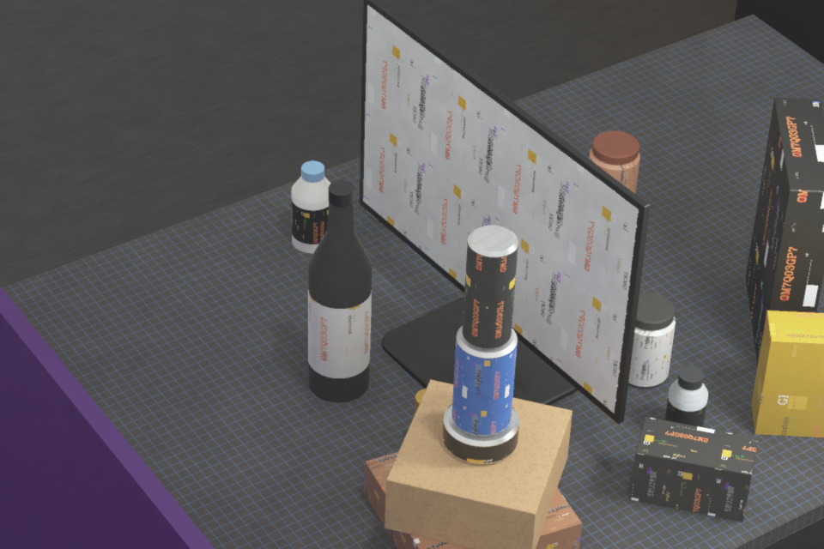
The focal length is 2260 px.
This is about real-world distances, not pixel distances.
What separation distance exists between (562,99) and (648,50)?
1375 mm

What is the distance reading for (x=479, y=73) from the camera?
4.546 m

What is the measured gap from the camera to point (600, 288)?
254.3 centimetres

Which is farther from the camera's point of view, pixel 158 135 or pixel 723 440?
pixel 158 135

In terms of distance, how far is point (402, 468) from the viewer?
2.499m

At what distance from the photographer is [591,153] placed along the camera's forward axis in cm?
305.1

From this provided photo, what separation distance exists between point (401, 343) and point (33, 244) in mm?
1405

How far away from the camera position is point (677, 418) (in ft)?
8.877

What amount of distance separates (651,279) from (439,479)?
2.000 ft

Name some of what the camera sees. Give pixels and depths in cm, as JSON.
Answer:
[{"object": "bottle", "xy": [687, 398], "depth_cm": 268.7}, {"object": "jar", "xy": [652, 340], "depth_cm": 275.5}]

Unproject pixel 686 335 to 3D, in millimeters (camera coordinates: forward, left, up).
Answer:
(2891, -351, -79)

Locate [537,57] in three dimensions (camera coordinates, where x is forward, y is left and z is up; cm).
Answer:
(459.7, -25.6, 44.1)

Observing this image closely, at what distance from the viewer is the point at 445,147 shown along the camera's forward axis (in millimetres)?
2703

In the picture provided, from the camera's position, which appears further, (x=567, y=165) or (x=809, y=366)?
(x=809, y=366)

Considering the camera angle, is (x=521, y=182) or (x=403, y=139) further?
(x=403, y=139)

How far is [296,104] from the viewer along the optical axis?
4.442m

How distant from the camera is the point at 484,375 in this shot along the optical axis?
7.975 feet

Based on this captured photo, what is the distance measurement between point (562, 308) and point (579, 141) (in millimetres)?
641
